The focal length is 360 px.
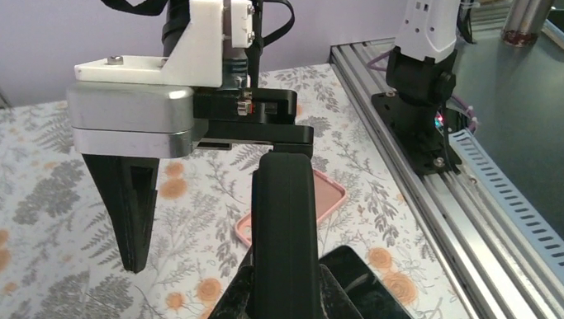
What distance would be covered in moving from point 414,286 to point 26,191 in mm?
560

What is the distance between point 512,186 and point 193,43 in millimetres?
514

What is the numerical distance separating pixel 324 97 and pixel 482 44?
39.8 cm

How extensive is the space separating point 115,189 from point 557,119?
2.231 ft

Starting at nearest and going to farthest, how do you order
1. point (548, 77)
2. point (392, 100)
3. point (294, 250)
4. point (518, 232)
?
point (294, 250) → point (518, 232) → point (392, 100) → point (548, 77)

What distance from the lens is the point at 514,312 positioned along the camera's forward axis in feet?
1.222

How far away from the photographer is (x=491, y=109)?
0.615 m

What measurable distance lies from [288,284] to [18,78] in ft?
2.828

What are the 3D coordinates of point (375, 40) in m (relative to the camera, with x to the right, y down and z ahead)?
(0.213, -0.272, 0.817)

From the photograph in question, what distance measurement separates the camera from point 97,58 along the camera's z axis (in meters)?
0.718

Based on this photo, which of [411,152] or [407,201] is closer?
[407,201]

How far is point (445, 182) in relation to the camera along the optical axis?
19.99 inches

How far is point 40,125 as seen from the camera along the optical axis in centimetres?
65.4

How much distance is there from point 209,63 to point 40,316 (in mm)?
424

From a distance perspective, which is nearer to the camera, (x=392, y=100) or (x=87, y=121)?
(x=87, y=121)

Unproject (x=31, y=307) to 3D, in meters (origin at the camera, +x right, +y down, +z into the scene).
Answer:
(-0.287, 0.169, 0.402)

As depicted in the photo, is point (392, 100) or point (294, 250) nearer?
point (294, 250)

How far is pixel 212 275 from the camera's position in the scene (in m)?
0.421

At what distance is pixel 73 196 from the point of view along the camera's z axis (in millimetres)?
523

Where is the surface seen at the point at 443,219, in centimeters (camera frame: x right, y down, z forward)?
(20.6, 7.7, 46.0)

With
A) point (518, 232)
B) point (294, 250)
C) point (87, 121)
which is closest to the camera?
point (294, 250)

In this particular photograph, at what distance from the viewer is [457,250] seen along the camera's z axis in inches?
16.80

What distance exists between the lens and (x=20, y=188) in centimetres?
53.9
